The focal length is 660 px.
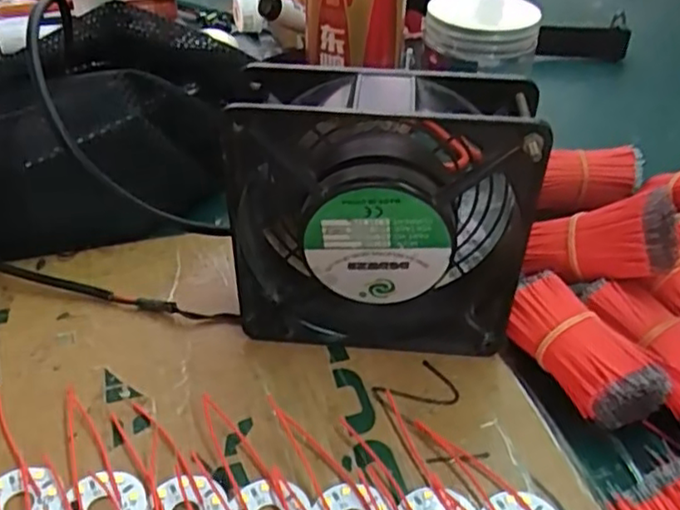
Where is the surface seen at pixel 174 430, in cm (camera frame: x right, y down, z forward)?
(-6.8, 7.2, 27.0)

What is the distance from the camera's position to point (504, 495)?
0.249 meters

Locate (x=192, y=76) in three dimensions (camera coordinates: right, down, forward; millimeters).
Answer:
(-92, -111, 410)

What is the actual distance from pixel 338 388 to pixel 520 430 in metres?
0.079

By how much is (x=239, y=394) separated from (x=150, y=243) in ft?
0.399

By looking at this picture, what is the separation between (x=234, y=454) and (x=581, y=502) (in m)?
0.135

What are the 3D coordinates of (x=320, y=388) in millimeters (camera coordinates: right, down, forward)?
(-9, 58, 288)

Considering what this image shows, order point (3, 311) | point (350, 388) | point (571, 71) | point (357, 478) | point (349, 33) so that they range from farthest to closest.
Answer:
point (571, 71), point (349, 33), point (3, 311), point (350, 388), point (357, 478)

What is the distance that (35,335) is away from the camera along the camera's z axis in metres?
0.309

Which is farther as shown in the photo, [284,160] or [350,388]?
[350,388]

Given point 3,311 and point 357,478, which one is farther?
point 3,311

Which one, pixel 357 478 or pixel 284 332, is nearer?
pixel 357 478

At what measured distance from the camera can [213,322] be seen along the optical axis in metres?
0.320

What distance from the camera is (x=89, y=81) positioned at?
1.189 feet

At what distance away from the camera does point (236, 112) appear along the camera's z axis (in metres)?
0.238

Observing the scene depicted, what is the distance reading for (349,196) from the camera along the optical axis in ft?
0.834

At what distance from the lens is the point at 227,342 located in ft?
1.019

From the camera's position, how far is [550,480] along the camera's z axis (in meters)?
0.255

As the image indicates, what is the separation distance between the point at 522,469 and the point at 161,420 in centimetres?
14.8

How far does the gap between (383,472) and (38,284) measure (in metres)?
0.197

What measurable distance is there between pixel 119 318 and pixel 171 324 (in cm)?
2.6

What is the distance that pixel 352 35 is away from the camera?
0.371 metres

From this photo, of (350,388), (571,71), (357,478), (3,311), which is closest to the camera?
(357,478)
